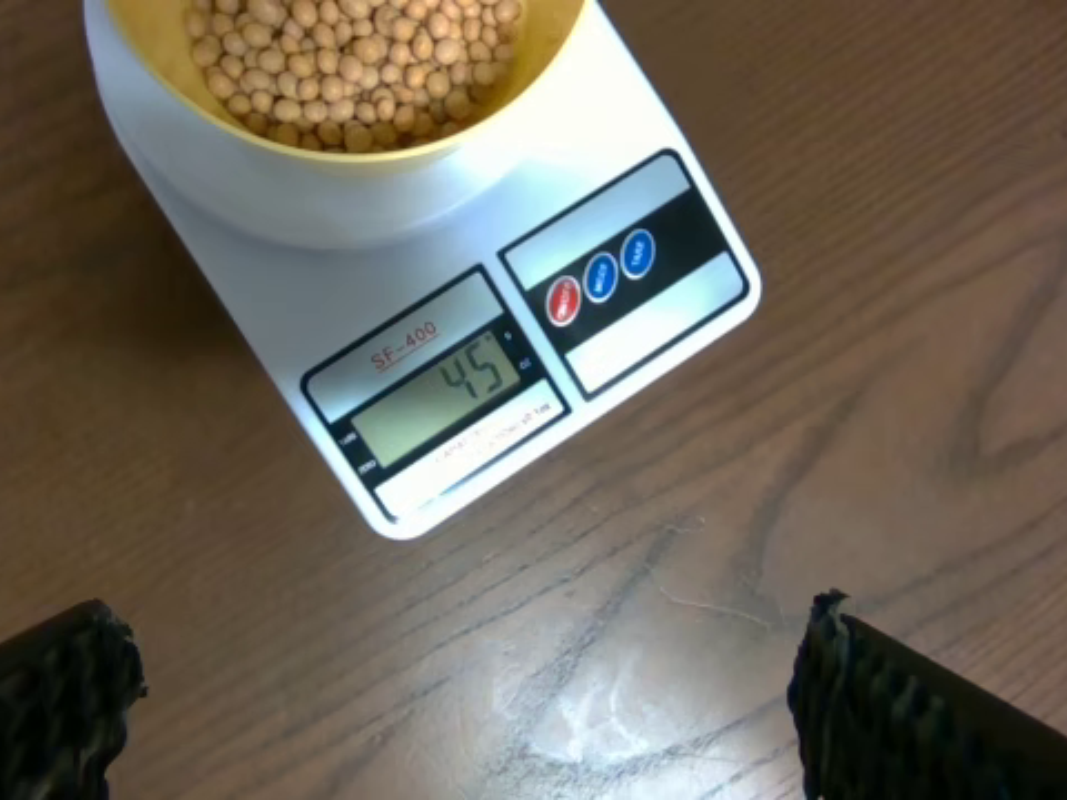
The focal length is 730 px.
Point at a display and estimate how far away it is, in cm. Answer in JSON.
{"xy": [443, 396], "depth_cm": 22.6}
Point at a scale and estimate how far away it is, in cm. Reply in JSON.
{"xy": [456, 334], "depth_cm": 22.5}
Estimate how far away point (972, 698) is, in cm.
7.0
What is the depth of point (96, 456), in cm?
23.5
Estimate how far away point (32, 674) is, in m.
0.079
